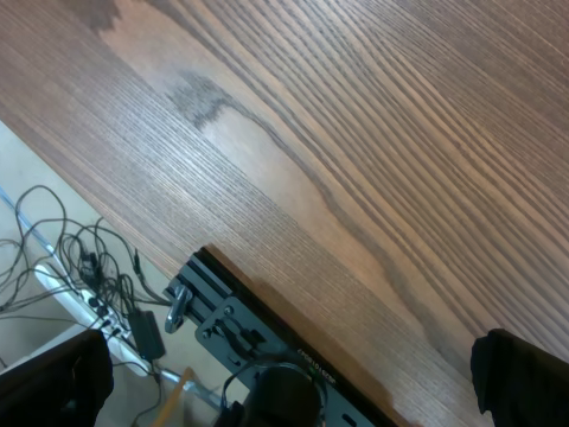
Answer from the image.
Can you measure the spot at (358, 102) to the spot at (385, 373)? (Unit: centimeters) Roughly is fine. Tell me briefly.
Close to 24 cm.
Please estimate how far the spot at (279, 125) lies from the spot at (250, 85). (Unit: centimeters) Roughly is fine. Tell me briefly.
Around 4 cm, point to point.
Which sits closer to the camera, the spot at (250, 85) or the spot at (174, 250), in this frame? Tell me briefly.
I'd say the spot at (250, 85).
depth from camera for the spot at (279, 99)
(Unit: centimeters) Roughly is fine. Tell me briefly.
Estimated at 31 cm.
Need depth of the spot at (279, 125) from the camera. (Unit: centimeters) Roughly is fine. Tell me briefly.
Somewhere near 32 cm.
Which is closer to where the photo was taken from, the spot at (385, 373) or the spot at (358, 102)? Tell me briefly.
Going with the spot at (358, 102).
